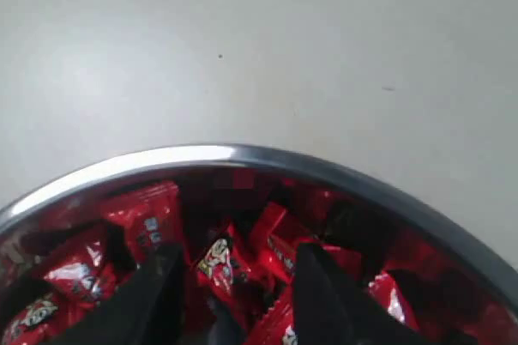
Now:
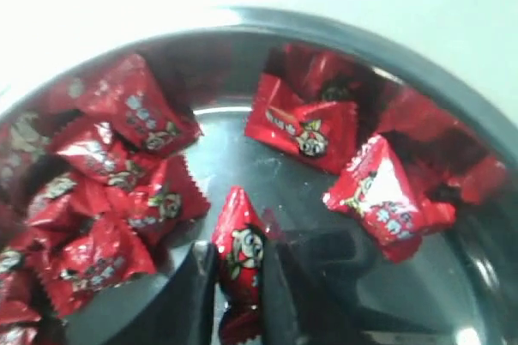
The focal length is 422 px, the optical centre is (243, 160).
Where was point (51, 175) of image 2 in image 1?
[32, 299]
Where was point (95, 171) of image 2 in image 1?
[81, 298]
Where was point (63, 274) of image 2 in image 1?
out of view
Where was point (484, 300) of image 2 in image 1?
out of view
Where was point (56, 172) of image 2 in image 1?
[40, 296]
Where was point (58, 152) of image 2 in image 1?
[43, 275]
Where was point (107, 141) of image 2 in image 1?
[97, 264]
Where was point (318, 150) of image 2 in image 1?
hidden
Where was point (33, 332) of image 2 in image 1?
out of view
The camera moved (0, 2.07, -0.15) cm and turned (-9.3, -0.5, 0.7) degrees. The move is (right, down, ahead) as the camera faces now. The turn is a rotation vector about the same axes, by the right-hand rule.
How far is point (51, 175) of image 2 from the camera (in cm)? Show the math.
Same point in image 1: (32, 299)
Lens distortion: small
With the camera's turn undone = (32, 299) rotated by (9.3, 0.5, -0.7) degrees = (46, 228)
Shift in y = 228 - 175 = 53 px
Pixels from centre = 228 - 160 = 68 px
Depth = (focal length * move down - pixels from centre * move ahead) / shift = (422 * 2.07 - 68 * (-0.15)) / 53 = (873.54 - (-10.2)) / 53 = 883.74 / 53 = 16.7 cm
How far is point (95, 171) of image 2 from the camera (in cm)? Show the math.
Same point in image 1: (81, 298)
Lens distortion: small
With the camera's turn undone = (81, 298) rotated by (9.3, 0.5, -0.7) degrees = (93, 227)
Shift in y = 227 - 171 = 56 px
Pixels from centre = 227 - 160 = 67 px
Depth = (focal length * move down - pixels from centre * move ahead) / shift = (422 * 2.07 - 67 * (-0.15)) / 56 = (873.54 - (-10.05)) / 56 = 883.59 / 56 = 15.8 cm
